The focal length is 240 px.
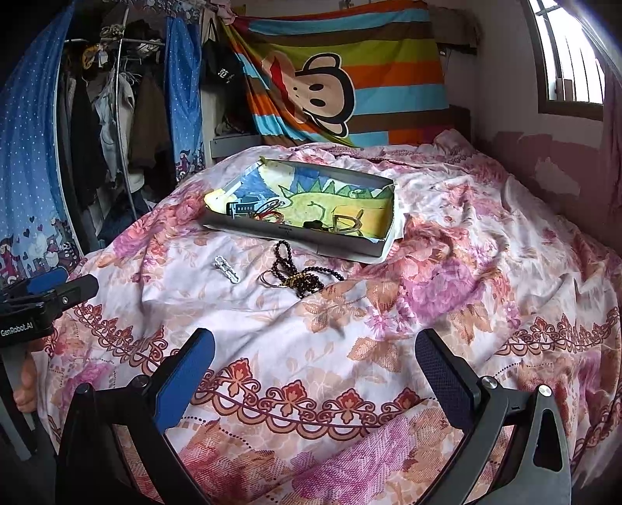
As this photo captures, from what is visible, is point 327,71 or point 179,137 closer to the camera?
point 179,137

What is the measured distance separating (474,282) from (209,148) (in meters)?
1.668

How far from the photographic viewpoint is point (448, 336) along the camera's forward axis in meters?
0.204

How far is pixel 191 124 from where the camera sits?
1.027 metres

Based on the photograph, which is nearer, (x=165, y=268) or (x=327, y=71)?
(x=165, y=268)

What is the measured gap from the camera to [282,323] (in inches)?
8.79

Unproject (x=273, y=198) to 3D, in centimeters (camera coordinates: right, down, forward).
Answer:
(-8.5, -13.9, 50.7)

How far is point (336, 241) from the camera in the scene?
382mm

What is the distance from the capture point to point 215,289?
304 millimetres

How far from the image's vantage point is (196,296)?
0.289m

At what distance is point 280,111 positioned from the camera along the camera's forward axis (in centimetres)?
132.1

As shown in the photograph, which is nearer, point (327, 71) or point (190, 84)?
point (190, 84)

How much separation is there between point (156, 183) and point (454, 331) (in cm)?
154.4

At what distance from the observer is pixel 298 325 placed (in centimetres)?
22.3

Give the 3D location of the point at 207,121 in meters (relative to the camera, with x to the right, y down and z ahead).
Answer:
(-0.711, -0.943, 1.290)

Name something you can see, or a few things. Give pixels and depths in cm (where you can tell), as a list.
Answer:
- black comb clip [243, 208]: 41.0 cm
- dark bead necklace [301, 276]
- white hair clip [228, 269]: 33.5 cm
- thin ring bangle [269, 279]
- shallow grey box [342, 244]: 38.3 cm

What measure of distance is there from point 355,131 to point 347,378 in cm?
170.1

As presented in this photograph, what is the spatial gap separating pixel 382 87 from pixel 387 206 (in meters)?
1.473
